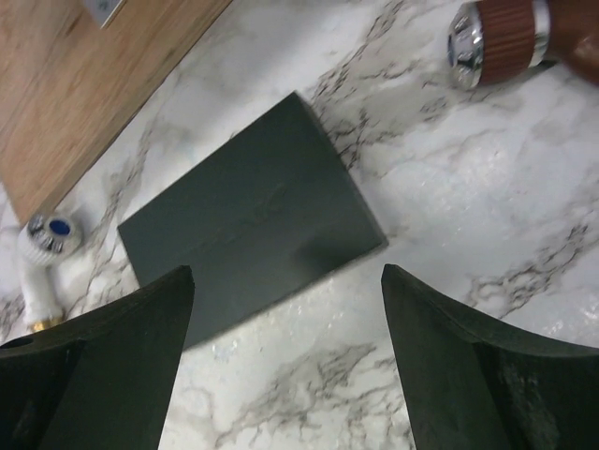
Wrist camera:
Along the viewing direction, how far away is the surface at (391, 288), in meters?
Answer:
0.135 meters.
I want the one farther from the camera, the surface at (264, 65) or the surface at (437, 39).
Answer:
The surface at (264, 65).
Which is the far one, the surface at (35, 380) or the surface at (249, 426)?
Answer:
The surface at (249, 426).
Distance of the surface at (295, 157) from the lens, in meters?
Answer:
0.206 meters.
